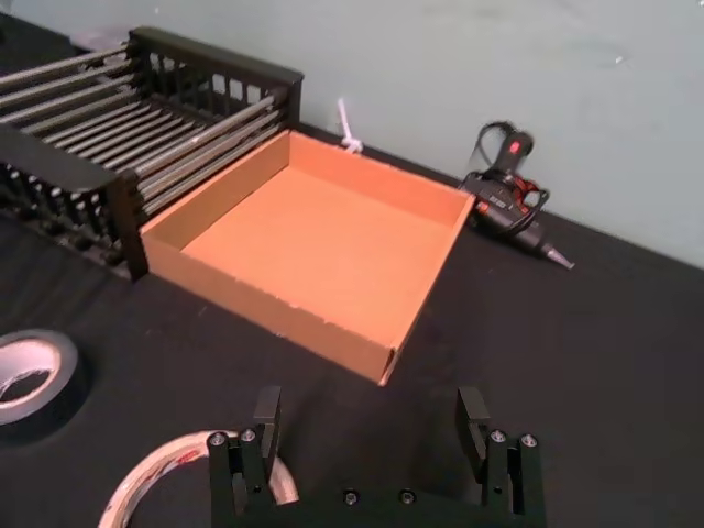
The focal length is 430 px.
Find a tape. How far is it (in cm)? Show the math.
Location: (25, 404)
Endpoints: (43, 330), (43, 435)
Span in the image = 435 − 330 = 105 px
Actual span ≈ 5.8 cm
Depth = focal length × actual span / span in the image = 430 × 5.8 / 105 = 23.8 cm
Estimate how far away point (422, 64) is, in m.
0.451
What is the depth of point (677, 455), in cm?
26.7
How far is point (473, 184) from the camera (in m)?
0.403
